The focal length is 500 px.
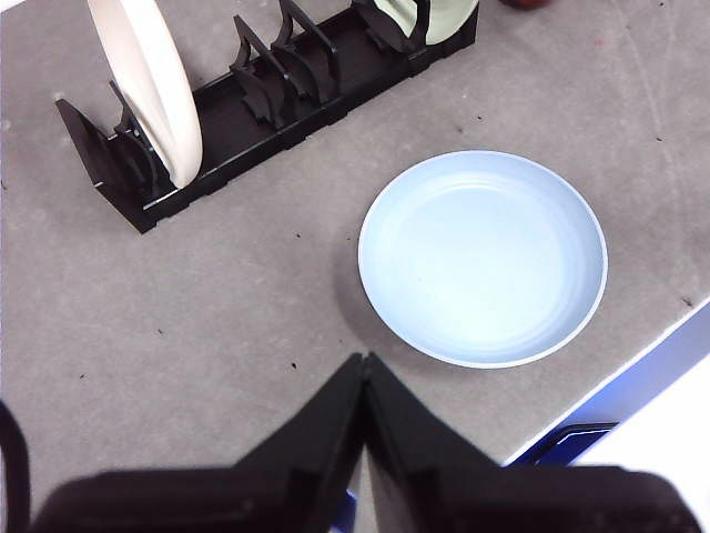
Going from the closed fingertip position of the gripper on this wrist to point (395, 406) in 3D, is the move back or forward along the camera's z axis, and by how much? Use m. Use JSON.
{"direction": "back", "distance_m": 0.026}

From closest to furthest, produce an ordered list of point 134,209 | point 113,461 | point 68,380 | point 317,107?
point 113,461, point 68,380, point 134,209, point 317,107

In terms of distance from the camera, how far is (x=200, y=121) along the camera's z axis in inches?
20.99

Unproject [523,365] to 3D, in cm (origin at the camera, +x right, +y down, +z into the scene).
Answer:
(12.4, 7.7, 39.4)

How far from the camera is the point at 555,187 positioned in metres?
0.435

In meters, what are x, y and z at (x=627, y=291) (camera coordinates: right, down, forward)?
(0.213, 0.019, 0.408)

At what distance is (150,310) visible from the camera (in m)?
0.452

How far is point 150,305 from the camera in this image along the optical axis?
0.454 metres

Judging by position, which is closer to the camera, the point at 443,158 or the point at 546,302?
the point at 546,302

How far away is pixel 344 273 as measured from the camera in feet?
1.464

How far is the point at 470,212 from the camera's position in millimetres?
450

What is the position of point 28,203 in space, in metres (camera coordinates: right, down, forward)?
(-0.346, -0.066, 0.523)

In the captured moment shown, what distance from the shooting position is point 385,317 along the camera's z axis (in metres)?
0.401

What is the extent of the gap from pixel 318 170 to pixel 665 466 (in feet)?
1.240

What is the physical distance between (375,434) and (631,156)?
0.456 meters

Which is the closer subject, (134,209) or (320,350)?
(320,350)

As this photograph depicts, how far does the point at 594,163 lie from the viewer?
0.463 m

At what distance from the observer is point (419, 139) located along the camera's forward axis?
1.642ft

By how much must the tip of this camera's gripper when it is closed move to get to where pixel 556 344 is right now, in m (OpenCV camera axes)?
(0.141, 0.027, 0.249)

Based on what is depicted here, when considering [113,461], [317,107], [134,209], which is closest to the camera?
[113,461]

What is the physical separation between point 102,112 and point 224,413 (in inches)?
14.95

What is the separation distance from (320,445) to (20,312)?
0.492 m

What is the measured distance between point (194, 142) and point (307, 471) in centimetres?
37.3

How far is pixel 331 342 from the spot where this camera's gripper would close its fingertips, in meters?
0.300

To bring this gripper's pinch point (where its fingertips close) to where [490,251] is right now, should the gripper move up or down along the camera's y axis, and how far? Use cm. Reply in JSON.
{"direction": "up", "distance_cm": 4.3}

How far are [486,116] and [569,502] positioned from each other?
0.494 metres

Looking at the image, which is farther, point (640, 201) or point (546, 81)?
point (546, 81)
